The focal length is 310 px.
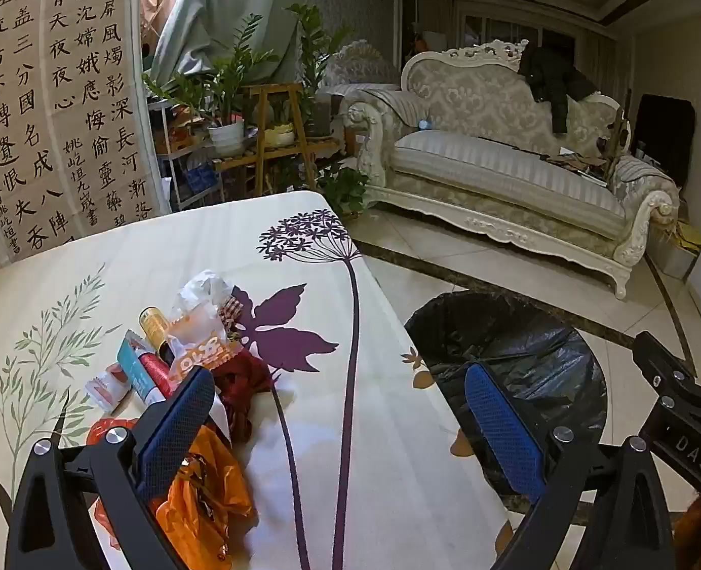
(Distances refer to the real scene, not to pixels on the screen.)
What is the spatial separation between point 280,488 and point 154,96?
1.33 m

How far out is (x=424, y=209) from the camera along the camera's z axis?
5.150 ft

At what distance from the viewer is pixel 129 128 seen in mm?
740

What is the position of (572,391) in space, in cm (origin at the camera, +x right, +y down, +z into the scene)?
(28.0, 13.3, 30.0)

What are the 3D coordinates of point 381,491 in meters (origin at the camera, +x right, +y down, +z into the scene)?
(0.019, 0.118, 0.149)

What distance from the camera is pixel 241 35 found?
899 millimetres

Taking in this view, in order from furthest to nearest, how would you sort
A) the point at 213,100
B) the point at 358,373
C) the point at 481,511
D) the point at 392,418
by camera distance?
the point at 213,100
the point at 358,373
the point at 392,418
the point at 481,511

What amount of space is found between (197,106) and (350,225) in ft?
3.21

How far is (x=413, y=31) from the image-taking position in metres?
3.56

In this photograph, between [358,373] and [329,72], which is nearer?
[358,373]

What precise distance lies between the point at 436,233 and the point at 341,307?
1454 millimetres

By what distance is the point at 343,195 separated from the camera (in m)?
1.44

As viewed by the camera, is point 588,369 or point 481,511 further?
point 588,369

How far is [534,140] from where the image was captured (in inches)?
60.31

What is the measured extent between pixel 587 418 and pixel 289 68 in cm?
182.7

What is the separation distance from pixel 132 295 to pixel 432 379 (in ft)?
1.00

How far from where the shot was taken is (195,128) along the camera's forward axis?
118.1cm

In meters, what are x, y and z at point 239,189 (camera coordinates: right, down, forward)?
(-0.536, -0.464, 1.396)

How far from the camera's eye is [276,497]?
144mm

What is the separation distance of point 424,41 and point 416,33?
0.634ft

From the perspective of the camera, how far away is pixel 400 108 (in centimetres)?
146.7

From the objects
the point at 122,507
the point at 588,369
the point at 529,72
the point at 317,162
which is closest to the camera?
the point at 122,507

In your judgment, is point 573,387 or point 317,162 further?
point 317,162
